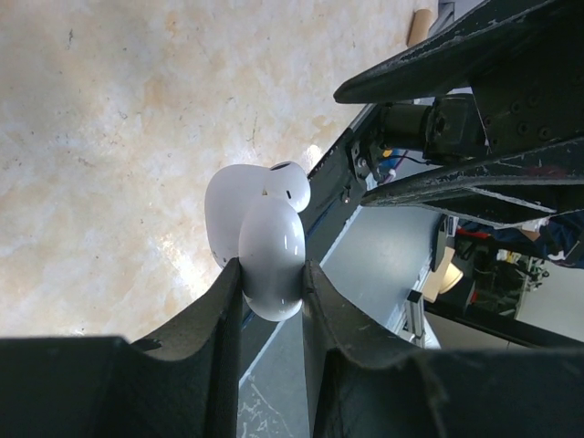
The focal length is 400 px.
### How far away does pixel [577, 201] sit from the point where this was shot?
15.7 cm

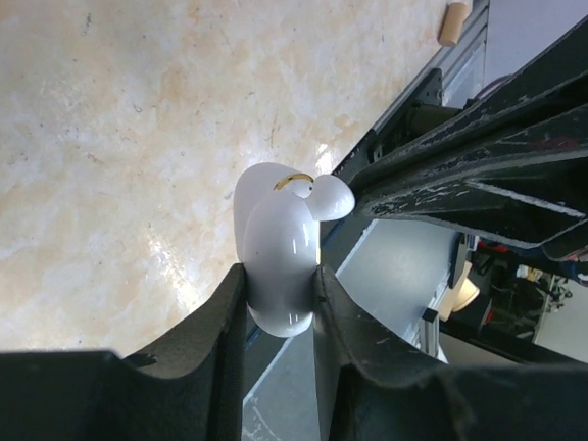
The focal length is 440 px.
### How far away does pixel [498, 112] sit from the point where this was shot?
13.3 cm

